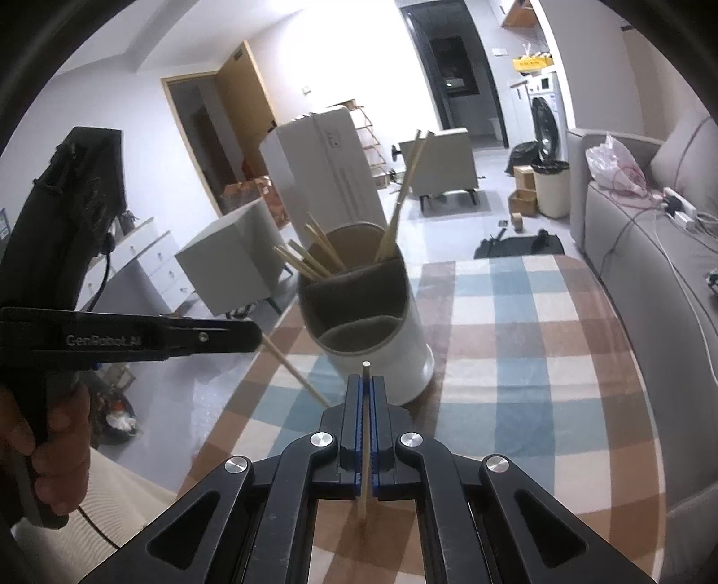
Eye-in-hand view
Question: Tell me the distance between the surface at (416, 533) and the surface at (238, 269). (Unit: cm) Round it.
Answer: Close to 112 cm.

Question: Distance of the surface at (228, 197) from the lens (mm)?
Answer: The surface at (228, 197) sits about 2319 mm away.

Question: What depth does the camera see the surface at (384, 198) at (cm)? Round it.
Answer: It's about 218 cm away.

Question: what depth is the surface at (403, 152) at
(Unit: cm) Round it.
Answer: Somewhere near 145 cm.

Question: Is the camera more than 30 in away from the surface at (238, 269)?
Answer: Yes

